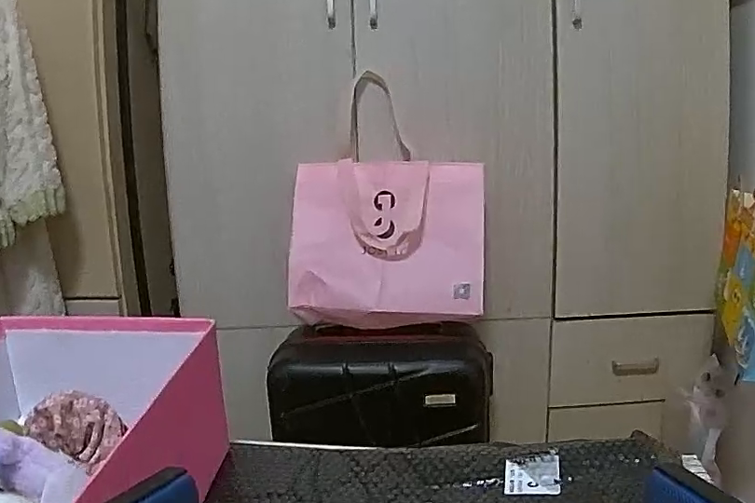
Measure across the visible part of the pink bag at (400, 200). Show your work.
True span ≈ 31.1 cm
Endpoints: (295, 198), (483, 203)
Span in pixels = √((483 − 295)² + (203 − 198)²) = 188 px
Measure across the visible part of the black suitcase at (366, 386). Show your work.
True span ≈ 35.4 cm
Endpoints: (268, 388), (491, 384)
Span in pixels = √((491 − 268)² + (388 − 384)²) = 223 px
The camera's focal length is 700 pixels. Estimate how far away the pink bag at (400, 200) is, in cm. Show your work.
Depth = focal length × true span ÷ span in pixels = 700 × 31.1 ÷ 188 = 115.8 cm
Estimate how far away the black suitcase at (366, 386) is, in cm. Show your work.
Depth = focal length × true span ÷ span in pixels = 700 × 35.4 ÷ 223 = 111.1 cm
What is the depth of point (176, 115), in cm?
115.4
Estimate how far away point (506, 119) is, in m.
1.181
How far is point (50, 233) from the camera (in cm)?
132.0
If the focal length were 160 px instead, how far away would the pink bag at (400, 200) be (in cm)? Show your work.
Depth = focal length × true span ÷ span in pixels = 160 × 31.1 ÷ 188 = 26.5 cm
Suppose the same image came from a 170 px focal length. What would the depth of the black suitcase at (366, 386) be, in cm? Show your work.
Depth = focal length × true span ÷ span in pixels = 170 × 35.4 ÷ 223 = 27.0 cm
